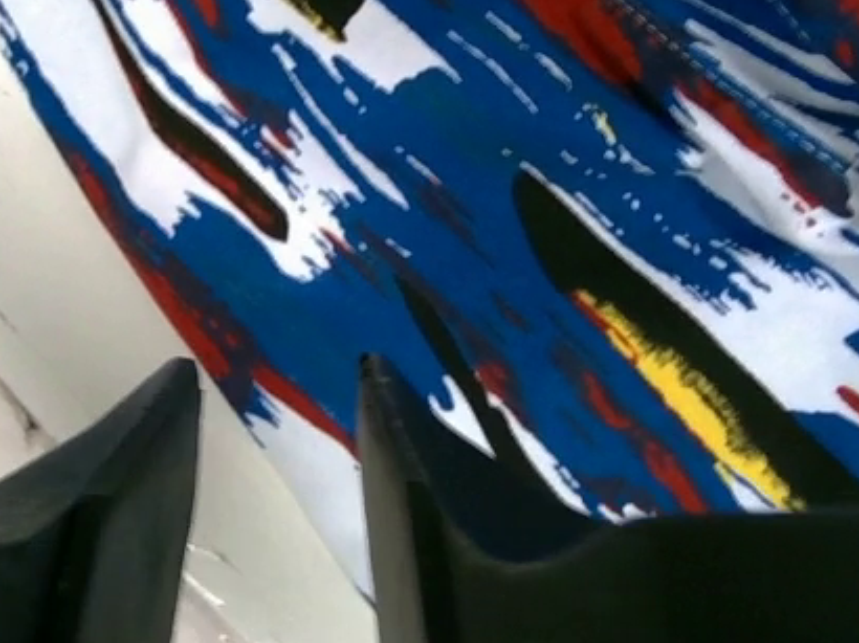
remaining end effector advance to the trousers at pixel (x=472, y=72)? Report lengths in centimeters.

11.5cm

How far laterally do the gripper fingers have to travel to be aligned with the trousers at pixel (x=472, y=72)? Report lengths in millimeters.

right 53mm

